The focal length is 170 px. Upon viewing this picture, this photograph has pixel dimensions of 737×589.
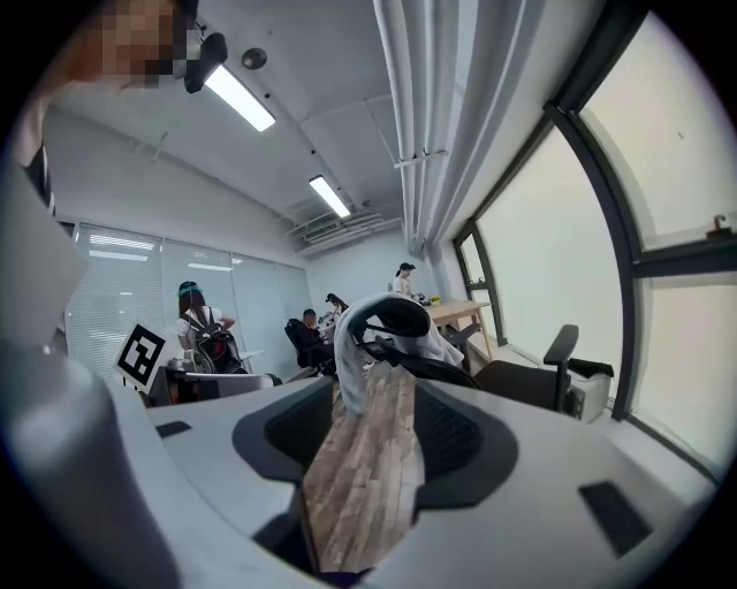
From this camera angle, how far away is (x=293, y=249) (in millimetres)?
4018

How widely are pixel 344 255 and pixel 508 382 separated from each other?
4076mm

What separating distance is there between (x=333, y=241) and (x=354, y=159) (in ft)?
6.294

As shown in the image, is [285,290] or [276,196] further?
[285,290]

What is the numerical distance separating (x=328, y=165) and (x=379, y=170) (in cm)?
90.7

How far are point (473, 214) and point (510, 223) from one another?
65.0 cm

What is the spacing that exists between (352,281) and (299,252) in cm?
152.1

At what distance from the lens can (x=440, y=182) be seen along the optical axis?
1435 millimetres

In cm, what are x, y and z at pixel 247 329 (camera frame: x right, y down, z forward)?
(-194.5, 52.1, 229.7)

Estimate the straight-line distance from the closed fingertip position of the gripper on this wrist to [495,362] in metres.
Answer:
1.180

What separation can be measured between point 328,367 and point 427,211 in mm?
2581

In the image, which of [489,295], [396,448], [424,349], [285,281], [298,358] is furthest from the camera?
[285,281]

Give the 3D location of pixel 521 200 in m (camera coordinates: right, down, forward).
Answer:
(1.169, -0.756, 1.025)

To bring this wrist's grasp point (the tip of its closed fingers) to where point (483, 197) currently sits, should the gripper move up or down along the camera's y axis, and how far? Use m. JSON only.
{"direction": "up", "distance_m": 1.030}

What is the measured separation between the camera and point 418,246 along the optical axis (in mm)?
3481

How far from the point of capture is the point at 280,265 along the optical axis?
3.477 metres

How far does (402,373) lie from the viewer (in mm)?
2213

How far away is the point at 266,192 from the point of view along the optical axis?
8.298 ft

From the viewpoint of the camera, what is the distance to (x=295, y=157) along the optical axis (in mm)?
2039

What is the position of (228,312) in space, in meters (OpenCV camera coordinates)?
(-2.072, 0.237, 2.052)

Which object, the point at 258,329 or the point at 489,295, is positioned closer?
the point at 489,295

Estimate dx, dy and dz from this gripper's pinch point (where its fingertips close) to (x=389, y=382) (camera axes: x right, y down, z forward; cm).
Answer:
(21.0, 104.0, 193.7)

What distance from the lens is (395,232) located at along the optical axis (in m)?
4.003

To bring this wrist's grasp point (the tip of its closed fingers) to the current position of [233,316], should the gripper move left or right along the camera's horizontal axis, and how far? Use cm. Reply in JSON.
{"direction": "left", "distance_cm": 203.2}

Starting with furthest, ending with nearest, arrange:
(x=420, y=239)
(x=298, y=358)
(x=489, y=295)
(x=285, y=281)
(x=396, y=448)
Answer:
(x=285, y=281) > (x=420, y=239) > (x=298, y=358) > (x=489, y=295) > (x=396, y=448)

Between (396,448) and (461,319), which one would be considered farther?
(461,319)

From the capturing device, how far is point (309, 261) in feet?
14.539
